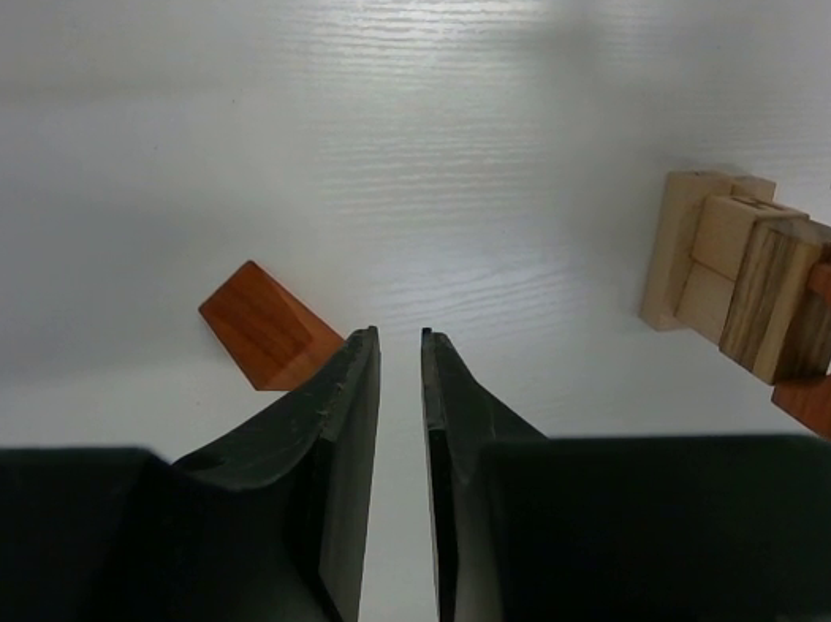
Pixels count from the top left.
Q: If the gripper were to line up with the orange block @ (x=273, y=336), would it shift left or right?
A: Left
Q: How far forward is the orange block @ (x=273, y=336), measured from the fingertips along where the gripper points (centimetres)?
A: 4.7 cm
